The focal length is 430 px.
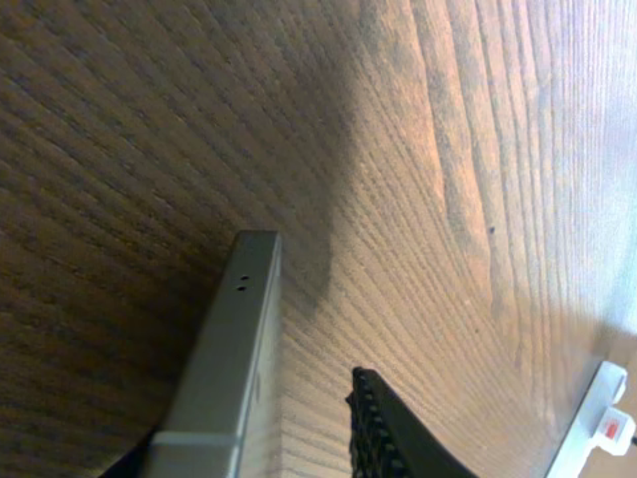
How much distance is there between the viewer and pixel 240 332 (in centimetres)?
5.9

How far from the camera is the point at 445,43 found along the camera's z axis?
0.121 metres

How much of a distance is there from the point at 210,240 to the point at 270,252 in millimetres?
14

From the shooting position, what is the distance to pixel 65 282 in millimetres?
67

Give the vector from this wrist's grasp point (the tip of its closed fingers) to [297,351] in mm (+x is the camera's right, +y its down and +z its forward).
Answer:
(0, -4, 21)

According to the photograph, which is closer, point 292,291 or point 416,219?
point 292,291

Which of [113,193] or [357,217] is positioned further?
[357,217]

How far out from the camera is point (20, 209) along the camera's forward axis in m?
0.060

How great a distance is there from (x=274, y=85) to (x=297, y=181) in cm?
2.2

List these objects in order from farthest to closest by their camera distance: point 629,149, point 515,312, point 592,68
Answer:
point 629,149 > point 515,312 > point 592,68

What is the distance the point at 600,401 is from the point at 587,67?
1.746 feet

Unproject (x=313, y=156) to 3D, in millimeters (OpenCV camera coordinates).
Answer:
(-1, -19, 98)

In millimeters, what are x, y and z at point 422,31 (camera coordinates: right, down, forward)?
(27, -53, 112)

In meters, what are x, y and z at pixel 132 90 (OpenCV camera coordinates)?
(-0.029, -0.023, 0.066)

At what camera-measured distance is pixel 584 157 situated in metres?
0.250

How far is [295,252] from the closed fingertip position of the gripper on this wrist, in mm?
32

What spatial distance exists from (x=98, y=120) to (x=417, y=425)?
69mm

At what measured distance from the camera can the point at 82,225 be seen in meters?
0.066

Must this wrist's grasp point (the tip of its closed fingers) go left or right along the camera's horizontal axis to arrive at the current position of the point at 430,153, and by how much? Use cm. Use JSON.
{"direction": "right", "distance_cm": 3.9}

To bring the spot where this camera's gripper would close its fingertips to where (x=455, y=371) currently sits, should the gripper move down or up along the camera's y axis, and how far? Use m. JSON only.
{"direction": "down", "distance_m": 0.029}

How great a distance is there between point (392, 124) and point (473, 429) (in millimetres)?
217

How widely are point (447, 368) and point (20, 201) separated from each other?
0.184 m

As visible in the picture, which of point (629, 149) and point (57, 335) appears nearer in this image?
point (57, 335)

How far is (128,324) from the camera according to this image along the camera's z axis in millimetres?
77

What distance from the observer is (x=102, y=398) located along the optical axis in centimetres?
7.8

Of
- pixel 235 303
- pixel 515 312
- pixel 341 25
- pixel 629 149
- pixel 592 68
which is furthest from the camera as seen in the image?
pixel 629 149

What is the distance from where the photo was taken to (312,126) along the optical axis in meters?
0.095
